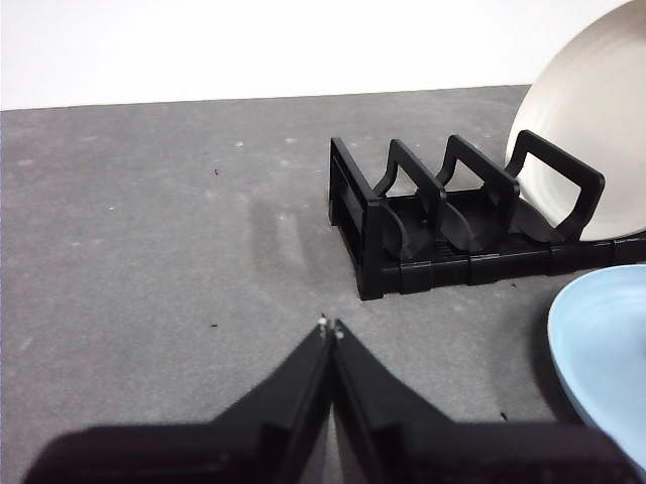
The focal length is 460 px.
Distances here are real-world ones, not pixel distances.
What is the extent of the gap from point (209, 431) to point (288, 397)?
32 millimetres

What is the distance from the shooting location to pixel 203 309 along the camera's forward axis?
31.4 cm

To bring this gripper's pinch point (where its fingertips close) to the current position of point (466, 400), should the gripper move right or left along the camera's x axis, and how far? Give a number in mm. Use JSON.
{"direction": "right", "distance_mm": 76}

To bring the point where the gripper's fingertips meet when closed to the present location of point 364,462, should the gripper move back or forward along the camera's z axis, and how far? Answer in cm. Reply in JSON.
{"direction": "back", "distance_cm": 5.3}

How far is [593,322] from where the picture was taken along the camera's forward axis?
0.980 feet

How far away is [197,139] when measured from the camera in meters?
0.580

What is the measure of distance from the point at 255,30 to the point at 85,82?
26.5 centimetres

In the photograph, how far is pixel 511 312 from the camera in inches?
12.58

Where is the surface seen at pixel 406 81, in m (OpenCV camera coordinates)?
(0.131, -0.281, 0.796)

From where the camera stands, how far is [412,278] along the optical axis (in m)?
0.328

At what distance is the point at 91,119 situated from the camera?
2.088ft

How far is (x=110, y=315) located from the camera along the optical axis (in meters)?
0.307

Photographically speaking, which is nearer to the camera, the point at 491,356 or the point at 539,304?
the point at 491,356

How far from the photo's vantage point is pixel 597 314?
0.997 ft

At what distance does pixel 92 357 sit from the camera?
276mm

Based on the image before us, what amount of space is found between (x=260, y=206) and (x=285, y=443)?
1.249ft

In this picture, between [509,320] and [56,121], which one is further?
[56,121]

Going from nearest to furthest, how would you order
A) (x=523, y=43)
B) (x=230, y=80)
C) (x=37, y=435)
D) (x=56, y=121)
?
(x=37, y=435) < (x=56, y=121) < (x=230, y=80) < (x=523, y=43)

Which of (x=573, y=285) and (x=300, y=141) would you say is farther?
(x=300, y=141)

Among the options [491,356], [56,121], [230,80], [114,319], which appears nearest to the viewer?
[491,356]

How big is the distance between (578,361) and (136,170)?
0.449 meters

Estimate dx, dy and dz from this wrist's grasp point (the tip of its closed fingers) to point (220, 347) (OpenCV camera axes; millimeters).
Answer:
(-68, 38, 152)

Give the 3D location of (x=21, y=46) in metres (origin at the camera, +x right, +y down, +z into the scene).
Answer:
(-0.435, -0.277, 0.644)

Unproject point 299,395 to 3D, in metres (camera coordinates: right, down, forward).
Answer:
(-0.006, 0.029, 0.087)

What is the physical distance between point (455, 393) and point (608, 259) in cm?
18.8

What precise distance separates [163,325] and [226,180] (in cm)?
21.8

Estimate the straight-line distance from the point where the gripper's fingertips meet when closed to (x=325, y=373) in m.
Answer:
0.024
